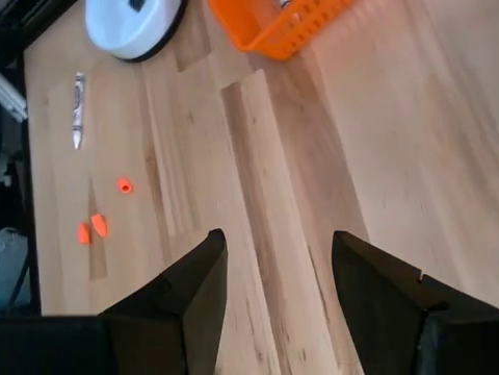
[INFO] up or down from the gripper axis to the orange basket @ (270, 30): up
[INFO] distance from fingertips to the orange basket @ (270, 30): 162mm
